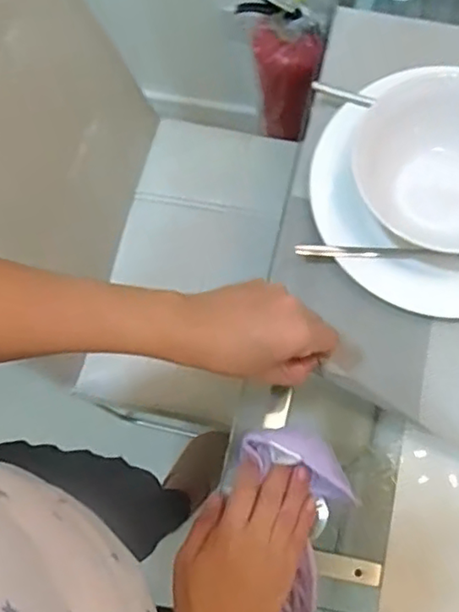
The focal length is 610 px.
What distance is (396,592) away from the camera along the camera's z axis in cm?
45.1

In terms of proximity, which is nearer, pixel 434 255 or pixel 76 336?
pixel 76 336

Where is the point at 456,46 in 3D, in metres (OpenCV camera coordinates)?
(0.226, -0.255, 0.599)

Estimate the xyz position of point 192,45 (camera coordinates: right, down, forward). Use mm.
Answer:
(-66, -510, 1268)

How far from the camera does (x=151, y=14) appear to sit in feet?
4.124

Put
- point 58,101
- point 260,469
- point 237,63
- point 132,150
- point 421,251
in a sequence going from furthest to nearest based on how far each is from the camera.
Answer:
1. point 237,63
2. point 132,150
3. point 58,101
4. point 421,251
5. point 260,469

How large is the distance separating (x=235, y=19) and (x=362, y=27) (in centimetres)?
62.3

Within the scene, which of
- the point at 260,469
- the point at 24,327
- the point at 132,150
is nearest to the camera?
the point at 24,327

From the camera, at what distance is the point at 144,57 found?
4.274ft

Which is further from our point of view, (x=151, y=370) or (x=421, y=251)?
(x=151, y=370)

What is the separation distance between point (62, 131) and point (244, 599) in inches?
25.54

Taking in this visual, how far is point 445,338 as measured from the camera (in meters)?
0.501

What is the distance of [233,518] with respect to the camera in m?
0.448

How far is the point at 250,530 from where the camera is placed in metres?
0.443

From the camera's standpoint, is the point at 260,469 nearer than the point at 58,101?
Yes

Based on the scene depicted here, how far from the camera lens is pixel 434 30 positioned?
0.605 m

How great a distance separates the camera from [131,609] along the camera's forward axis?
15.45 inches

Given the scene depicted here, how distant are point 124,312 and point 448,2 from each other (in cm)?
59.3

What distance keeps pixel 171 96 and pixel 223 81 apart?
0.417 ft

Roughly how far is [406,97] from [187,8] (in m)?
0.816

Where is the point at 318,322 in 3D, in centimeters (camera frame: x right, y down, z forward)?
(6.5, 1.3, 43.3)

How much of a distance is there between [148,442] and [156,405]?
0.392 m

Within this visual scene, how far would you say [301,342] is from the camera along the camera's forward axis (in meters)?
0.419
